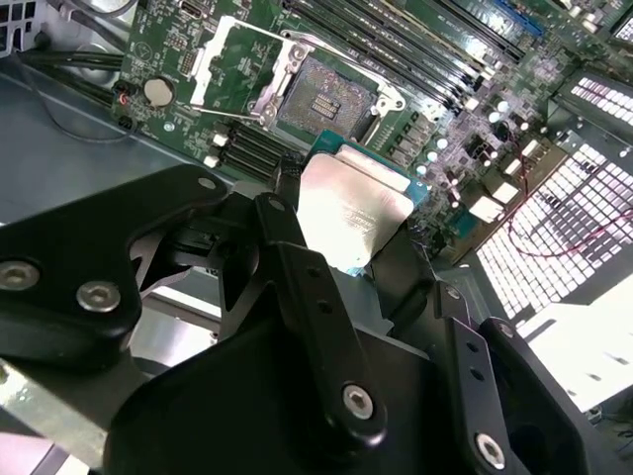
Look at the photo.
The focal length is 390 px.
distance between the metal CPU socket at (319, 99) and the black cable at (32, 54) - 20.9 centimeters.
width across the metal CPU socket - 6.0 centimeters.
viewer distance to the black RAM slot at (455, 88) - 28.2 centimeters.
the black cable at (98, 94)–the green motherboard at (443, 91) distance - 26.6 centimeters.
